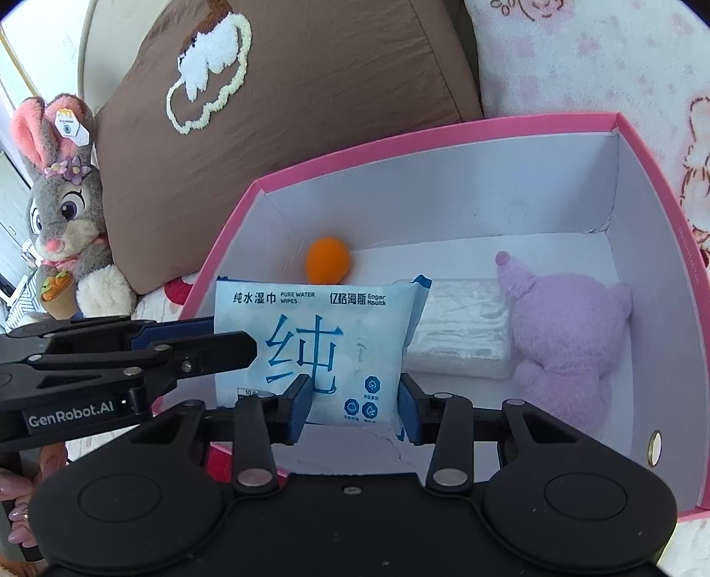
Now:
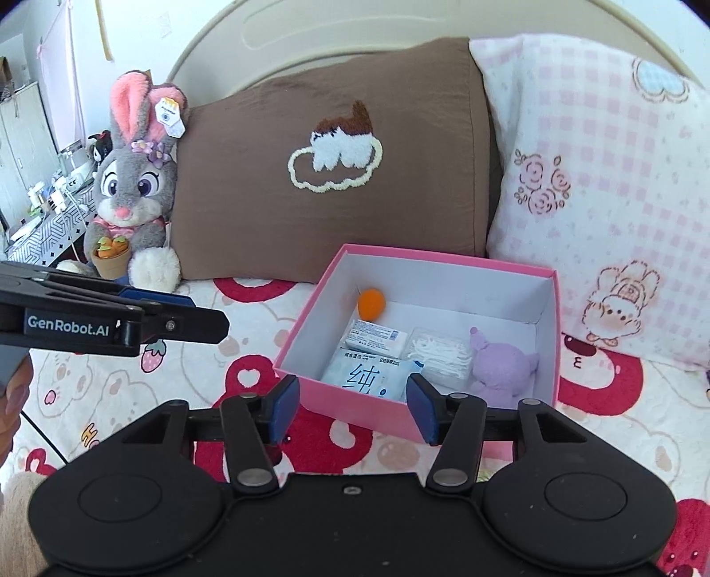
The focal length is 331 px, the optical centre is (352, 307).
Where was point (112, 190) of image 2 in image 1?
[39, 226]
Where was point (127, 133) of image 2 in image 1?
[40, 162]
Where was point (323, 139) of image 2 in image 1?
[187, 57]
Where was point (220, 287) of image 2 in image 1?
[168, 293]
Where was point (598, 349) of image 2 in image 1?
out of view
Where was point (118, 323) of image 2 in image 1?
on the gripper
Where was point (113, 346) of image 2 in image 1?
on the gripper
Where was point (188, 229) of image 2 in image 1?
[120, 237]
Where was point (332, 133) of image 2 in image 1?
[193, 44]
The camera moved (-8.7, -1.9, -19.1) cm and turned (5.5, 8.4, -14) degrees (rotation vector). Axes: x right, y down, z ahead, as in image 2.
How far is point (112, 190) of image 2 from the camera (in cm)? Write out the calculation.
Same point in image 1: (39, 226)
Lens distortion: too large to triangulate
Estimated depth ≈ 51.3 cm
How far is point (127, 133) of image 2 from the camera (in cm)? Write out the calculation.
Same point in image 1: (40, 162)
Lens distortion: too large to triangulate
Estimated depth ≈ 49.4 cm
